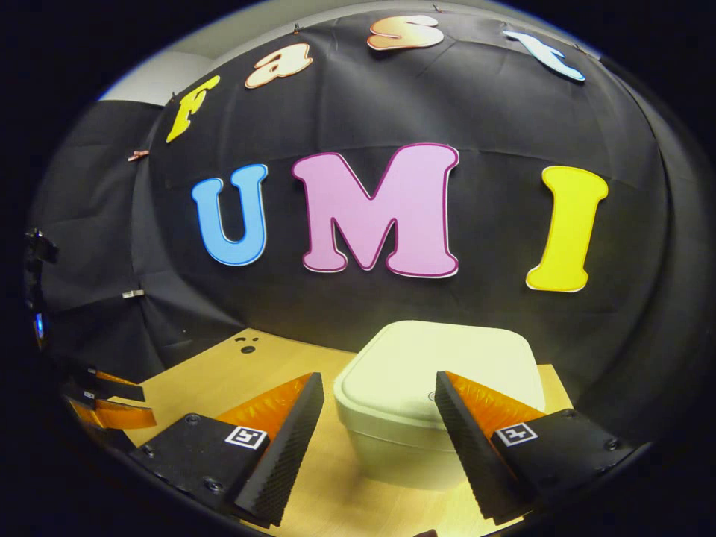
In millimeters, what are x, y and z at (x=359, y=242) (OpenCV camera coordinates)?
(2, -63, 498)

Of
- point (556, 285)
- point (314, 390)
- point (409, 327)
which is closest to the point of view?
point (314, 390)

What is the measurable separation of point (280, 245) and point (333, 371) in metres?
0.409

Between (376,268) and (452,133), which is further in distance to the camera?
(376,268)

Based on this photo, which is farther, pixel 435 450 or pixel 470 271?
pixel 470 271

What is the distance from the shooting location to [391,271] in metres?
0.498

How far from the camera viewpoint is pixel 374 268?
1.675 feet

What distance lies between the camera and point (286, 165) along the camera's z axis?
0.495 meters

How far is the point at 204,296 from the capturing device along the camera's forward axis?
0.771 metres

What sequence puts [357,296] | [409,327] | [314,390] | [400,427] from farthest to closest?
[357,296] → [409,327] → [400,427] → [314,390]

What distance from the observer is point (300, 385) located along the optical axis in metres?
0.122

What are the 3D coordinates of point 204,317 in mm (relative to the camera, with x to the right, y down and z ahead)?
(-616, 212, 794)

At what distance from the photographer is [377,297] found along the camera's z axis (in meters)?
0.542

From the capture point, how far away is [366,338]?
61.7 cm

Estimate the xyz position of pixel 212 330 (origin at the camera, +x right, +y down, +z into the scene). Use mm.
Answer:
(-599, 278, 812)

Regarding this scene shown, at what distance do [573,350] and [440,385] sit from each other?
1.955 ft

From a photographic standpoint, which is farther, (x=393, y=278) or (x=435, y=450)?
(x=393, y=278)

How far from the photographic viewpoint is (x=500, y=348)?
236 mm

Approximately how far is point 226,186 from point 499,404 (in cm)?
73.5

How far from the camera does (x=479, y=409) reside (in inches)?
3.34

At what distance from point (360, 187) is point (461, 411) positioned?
0.449 meters

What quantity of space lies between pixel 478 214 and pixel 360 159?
0.255m

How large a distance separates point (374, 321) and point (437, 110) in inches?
21.97
